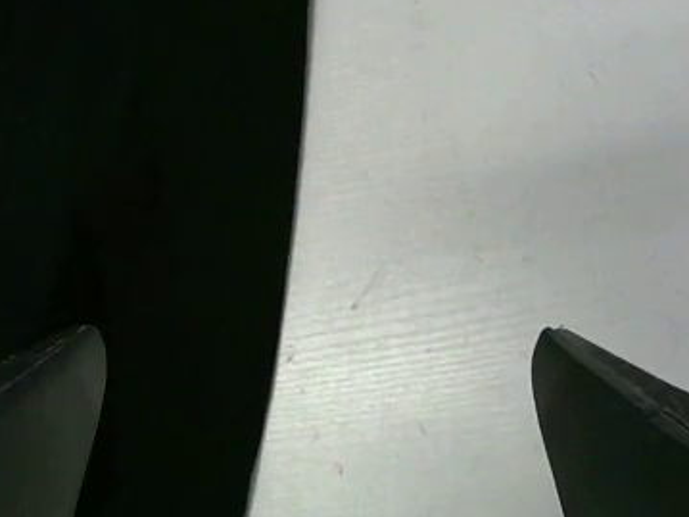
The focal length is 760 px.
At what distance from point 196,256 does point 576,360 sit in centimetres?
24.9

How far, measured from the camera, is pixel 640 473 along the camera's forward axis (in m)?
0.10

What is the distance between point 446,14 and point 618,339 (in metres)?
0.16

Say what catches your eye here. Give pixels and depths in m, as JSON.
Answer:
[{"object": "cloth", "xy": [56, 106], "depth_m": 0.374}]

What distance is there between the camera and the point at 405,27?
342 millimetres

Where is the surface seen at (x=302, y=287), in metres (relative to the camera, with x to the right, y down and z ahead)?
(-0.019, 0.012, 0.333)

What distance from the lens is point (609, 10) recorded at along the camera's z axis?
0.32 metres

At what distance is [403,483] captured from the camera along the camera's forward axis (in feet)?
1.00

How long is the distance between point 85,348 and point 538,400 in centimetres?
8.6

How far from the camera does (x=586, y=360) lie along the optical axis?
4.71 inches

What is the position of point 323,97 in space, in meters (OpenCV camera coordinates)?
(-0.010, -0.074, 0.347)

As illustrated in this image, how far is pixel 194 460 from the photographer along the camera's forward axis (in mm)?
329

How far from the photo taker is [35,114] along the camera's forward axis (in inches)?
14.48

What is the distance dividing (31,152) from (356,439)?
203 millimetres

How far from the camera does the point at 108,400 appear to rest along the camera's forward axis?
0.34m

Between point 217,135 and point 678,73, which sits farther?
point 217,135

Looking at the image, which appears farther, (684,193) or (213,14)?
(213,14)
